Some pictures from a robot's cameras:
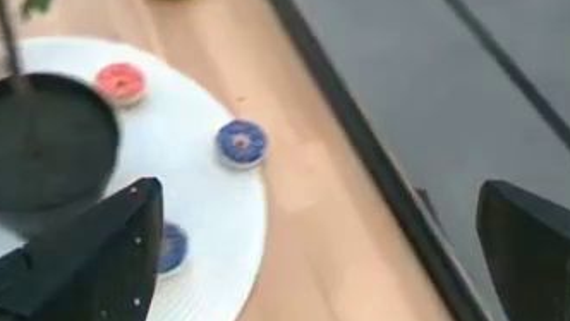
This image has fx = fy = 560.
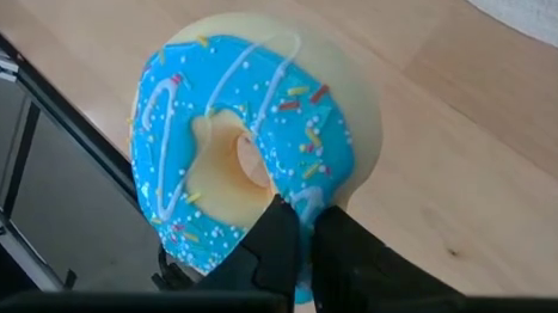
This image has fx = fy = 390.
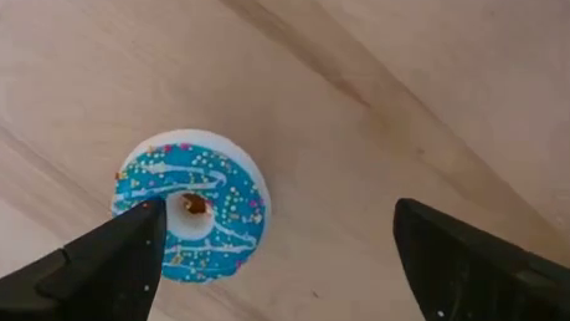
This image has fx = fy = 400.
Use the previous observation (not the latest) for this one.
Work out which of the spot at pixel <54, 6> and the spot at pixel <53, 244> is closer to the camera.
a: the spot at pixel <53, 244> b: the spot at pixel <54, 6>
b: the spot at pixel <54, 6>
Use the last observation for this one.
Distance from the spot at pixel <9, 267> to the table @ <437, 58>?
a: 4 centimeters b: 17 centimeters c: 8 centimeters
b: 17 centimeters
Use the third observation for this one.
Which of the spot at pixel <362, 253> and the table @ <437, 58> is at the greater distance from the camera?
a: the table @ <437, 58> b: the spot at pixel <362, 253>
b: the spot at pixel <362, 253>
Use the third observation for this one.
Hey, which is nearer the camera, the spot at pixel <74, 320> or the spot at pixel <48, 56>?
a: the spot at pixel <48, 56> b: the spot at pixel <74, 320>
b: the spot at pixel <74, 320>
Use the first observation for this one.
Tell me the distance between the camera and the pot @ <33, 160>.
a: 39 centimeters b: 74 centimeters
a: 39 centimeters
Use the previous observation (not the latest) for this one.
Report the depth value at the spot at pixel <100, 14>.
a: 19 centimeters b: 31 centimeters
b: 31 centimeters
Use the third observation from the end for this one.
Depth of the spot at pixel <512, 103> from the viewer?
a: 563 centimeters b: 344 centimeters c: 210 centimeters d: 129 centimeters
c: 210 centimeters
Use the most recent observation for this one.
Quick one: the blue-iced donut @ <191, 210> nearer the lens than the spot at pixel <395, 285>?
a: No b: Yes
b: Yes
